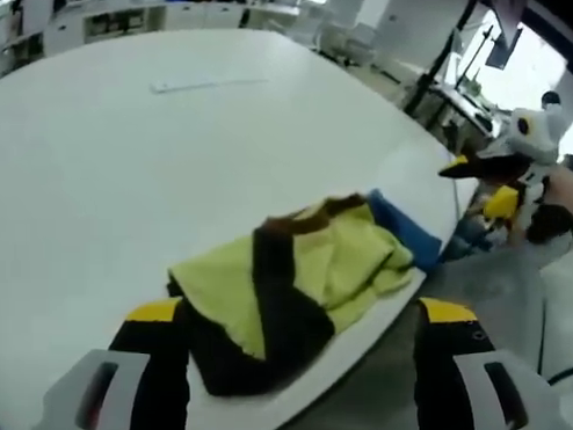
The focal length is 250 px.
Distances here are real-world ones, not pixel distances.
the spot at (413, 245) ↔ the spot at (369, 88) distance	69 centimetres.
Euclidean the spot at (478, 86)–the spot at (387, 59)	222 centimetres.
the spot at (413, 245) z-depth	35 centimetres.
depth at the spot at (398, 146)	55 centimetres.
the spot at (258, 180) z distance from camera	34 centimetres.
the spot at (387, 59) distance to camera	381 centimetres.
